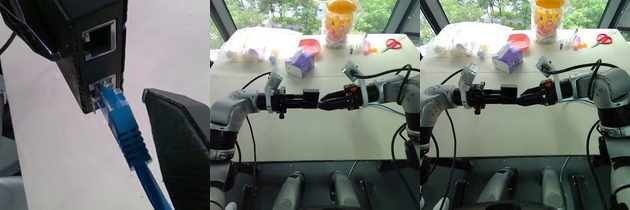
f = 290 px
(1) Report the depth value at point (184, 201). Measure in millimetres. Number only.
Solution: 83
(2) Give me the range from the camera to point (39, 81). Measure in millimetres. Number only.
Solution: 321
(3) Give the depth of point (182, 117) relative to the camera. Measure in millimetres. Number only.
Solution: 81
